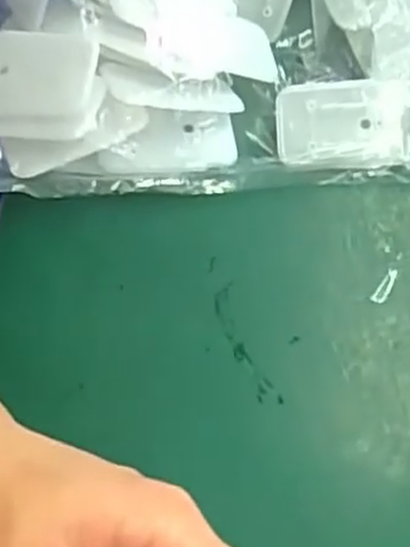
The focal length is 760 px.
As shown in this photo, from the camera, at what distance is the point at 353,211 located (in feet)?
1.237

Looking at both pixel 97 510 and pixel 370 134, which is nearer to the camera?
pixel 97 510

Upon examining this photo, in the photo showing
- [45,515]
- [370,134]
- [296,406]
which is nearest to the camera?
[45,515]

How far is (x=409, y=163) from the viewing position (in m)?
0.381

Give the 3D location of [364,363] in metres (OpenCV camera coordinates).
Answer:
(0.074, 0.041, 0.352)

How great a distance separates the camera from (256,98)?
39.3 centimetres

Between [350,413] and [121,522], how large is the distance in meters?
0.174

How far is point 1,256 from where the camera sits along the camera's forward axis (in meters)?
0.371

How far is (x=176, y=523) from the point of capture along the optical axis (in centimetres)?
19.3

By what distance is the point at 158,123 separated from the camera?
1.180 feet

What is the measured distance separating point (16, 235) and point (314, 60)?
7.12 inches

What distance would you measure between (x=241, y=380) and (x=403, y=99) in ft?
0.539

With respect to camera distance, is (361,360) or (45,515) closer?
(45,515)

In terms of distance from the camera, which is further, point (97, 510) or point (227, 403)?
point (227, 403)

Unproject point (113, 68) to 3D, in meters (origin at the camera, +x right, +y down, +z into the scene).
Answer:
(-0.045, -0.101, 0.366)

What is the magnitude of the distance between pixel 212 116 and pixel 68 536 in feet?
0.754

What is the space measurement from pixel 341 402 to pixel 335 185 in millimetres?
110

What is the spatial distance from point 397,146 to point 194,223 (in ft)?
0.364

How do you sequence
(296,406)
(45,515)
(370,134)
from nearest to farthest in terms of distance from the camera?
(45,515) → (296,406) → (370,134)

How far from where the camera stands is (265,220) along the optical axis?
0.373 metres

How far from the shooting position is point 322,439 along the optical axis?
0.336m

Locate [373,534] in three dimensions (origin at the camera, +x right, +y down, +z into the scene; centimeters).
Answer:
(7.0, 10.7, 32.2)

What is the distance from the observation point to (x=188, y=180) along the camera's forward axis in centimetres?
36.7
